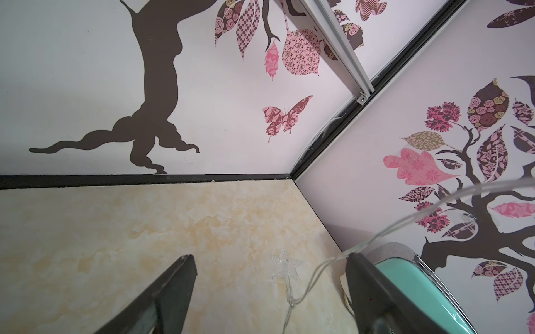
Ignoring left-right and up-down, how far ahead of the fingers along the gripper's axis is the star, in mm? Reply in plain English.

Ignoring sideways offset, the star is ahead of the fingertips along the tool axis by 243mm.

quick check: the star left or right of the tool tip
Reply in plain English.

To bring the tool in line with the star, nudge it right.

